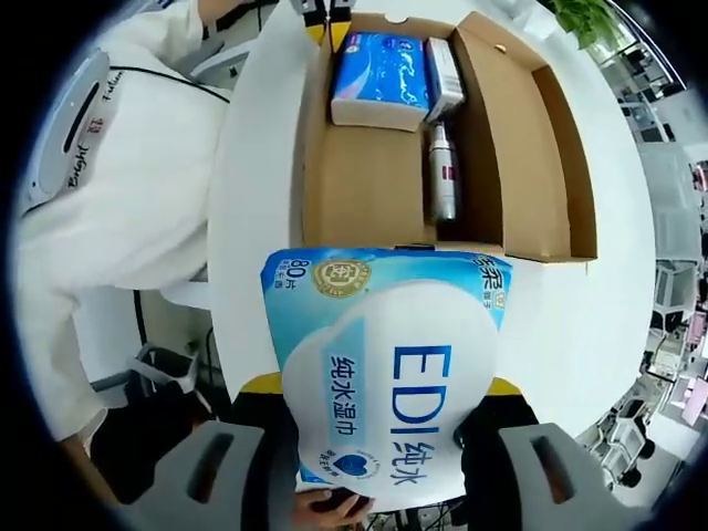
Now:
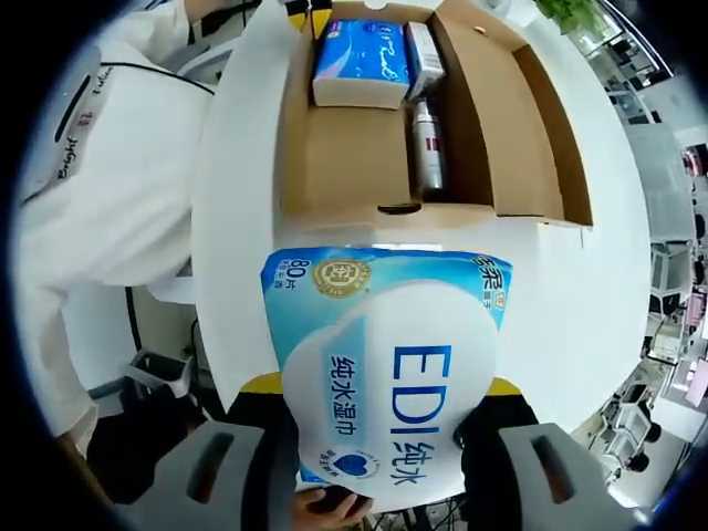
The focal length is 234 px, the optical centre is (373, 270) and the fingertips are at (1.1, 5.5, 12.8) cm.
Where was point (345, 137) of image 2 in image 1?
[362, 160]
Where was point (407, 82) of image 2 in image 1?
[426, 107]
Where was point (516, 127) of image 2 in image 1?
[531, 158]
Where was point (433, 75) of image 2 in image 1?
[452, 101]
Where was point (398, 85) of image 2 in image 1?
[417, 110]
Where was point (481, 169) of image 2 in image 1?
[494, 204]
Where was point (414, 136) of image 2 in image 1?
[430, 163]
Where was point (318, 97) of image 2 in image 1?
[335, 117]
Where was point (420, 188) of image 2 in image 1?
[434, 218]
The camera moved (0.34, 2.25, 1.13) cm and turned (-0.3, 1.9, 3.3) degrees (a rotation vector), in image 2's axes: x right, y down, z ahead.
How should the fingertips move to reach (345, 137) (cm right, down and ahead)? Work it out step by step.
Match in image 1: (362, 160)
Lens distortion: too large to triangulate
Estimated depth ≈ 22.3 cm
Right of the camera ≈ -3.1 cm
Down from the camera ≈ -14.4 cm
From the fingertips = (right, down, depth) - fingertips = (-3.1, -14.4, 22.3) - (1.1, 5.5, 12.8) = (-4.2, -19.9, 9.5) cm
If I closed now, would that point be between the fingertips? no
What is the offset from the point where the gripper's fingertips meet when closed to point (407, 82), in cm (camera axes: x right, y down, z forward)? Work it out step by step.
Match in image 1: (426, 107)
Lens distortion: too large to triangulate
Estimated depth ≈ 17.7 cm
Right of the camera ≈ 3.4 cm
Down from the camera ≈ -19.0 cm
From the fingertips = (right, down, depth) - fingertips = (3.4, -19.0, 17.7) - (1.1, 5.5, 12.8) = (2.3, -24.5, 4.9) cm
If I closed now, would that point be between the fingertips? no
